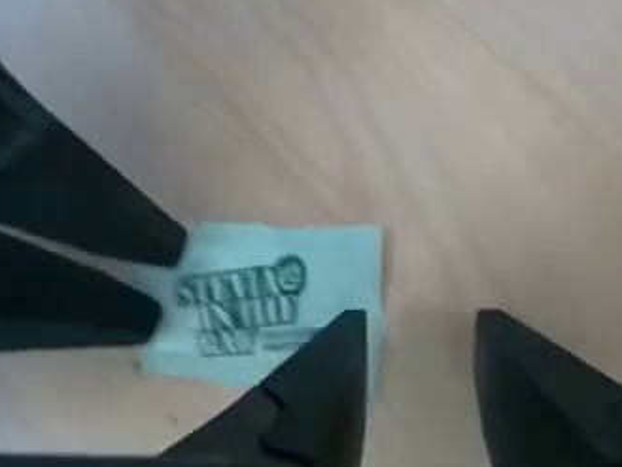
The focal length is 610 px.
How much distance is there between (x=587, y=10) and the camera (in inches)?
4.14

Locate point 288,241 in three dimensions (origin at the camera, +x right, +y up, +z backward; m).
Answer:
(-0.005, -0.002, -0.134)

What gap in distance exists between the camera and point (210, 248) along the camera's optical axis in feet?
0.472

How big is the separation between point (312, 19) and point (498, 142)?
0.049m

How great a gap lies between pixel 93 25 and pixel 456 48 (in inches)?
3.86

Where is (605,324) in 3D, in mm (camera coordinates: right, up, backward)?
(51, -16, -103)

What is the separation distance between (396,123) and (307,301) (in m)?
0.042

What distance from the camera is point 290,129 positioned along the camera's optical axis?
13.4 centimetres

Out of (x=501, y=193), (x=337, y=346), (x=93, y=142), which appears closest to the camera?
(x=337, y=346)

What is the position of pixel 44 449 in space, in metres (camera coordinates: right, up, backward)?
(-0.071, -0.058, -0.168)

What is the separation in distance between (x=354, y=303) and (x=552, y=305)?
39mm

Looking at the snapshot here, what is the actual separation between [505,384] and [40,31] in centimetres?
15.5

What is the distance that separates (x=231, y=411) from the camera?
0.069 meters

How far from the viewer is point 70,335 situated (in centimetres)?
13.7

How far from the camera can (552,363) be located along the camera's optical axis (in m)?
0.081

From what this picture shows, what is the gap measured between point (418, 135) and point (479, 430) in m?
0.058

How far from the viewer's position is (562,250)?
0.106 meters

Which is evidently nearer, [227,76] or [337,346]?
[337,346]

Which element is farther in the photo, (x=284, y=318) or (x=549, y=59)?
(x=284, y=318)

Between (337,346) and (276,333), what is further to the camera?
(276,333)

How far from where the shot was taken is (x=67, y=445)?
16.4 cm

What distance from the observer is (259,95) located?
5.40 inches

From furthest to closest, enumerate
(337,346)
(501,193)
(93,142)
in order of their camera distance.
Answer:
1. (93,142)
2. (501,193)
3. (337,346)
